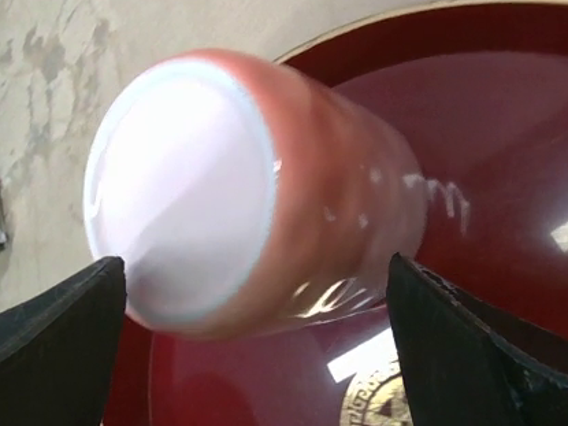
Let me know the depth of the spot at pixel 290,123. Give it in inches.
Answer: It's about 5.2 in away.
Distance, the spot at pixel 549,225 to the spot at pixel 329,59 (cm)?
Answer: Around 9.7 cm.
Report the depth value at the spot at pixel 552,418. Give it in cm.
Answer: The camera is 6.7 cm from the spot at pixel 552,418.
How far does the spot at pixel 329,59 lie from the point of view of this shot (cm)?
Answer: About 20.5 cm.
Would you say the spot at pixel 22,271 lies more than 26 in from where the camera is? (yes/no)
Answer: no
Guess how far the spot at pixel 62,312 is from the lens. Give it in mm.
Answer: The spot at pixel 62,312 sits about 101 mm away.
